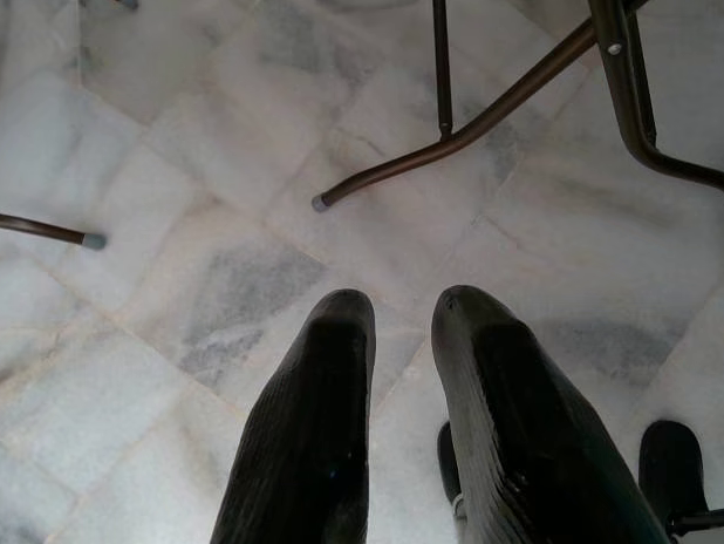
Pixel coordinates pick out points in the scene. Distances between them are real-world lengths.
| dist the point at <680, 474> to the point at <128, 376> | 732 mm. |
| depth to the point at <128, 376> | 696 mm. |
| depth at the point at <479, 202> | 685 mm. |
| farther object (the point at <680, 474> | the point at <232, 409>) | The point at <232, 409>. |
